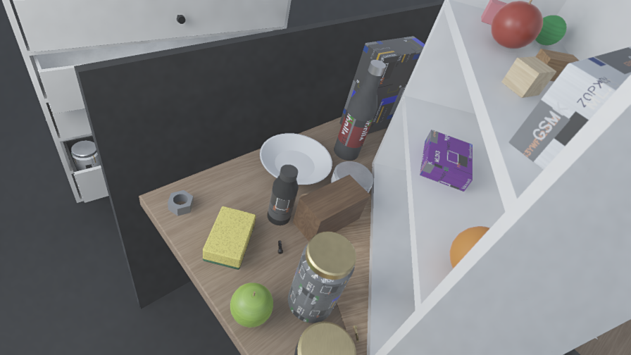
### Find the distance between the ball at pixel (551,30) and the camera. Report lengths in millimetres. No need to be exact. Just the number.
515

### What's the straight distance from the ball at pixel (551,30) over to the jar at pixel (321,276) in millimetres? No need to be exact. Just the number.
455

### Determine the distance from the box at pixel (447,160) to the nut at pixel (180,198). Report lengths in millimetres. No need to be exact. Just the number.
462

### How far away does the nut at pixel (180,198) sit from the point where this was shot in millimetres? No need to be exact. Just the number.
685

